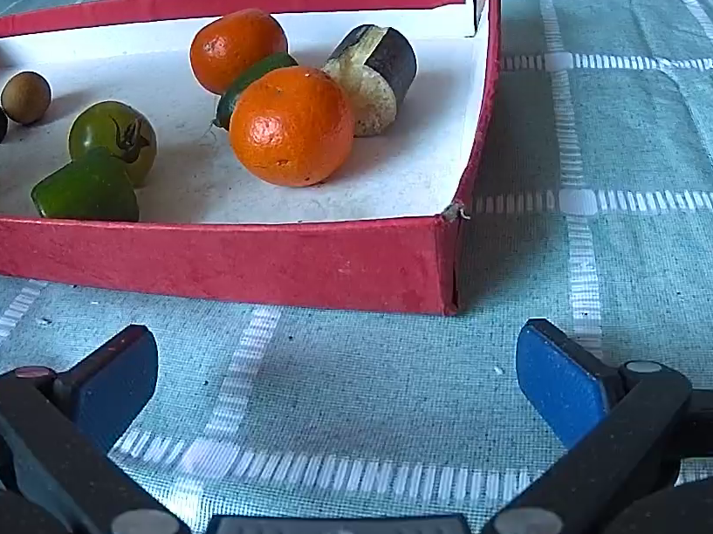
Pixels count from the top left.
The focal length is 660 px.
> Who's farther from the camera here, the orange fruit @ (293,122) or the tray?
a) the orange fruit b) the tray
a) the orange fruit
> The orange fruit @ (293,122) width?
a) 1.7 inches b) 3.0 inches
a) 1.7 inches
